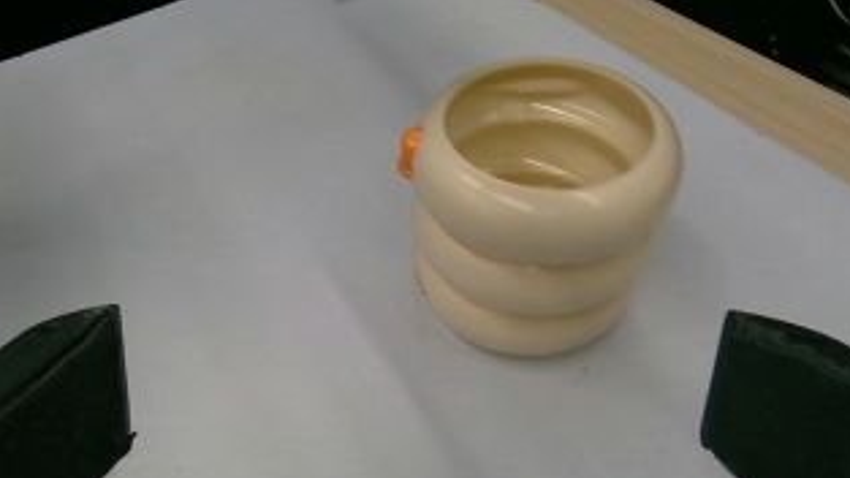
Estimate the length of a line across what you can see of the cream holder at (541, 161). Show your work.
Real span ~ 12.6 cm
Edges: (540, 61), (540, 354)
Span in pixels = 354 - 61 = 293 px
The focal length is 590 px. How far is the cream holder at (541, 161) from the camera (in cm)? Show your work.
Depth = focal length * real span / span in pixels = 590 * 12.6 / 293 = 25.4 cm
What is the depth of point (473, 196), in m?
0.21
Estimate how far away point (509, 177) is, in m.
0.29
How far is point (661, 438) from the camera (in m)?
0.24
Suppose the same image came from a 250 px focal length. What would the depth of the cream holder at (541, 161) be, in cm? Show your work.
Depth = focal length * real span / span in pixels = 250 * 12.6 / 293 = 10.8 cm
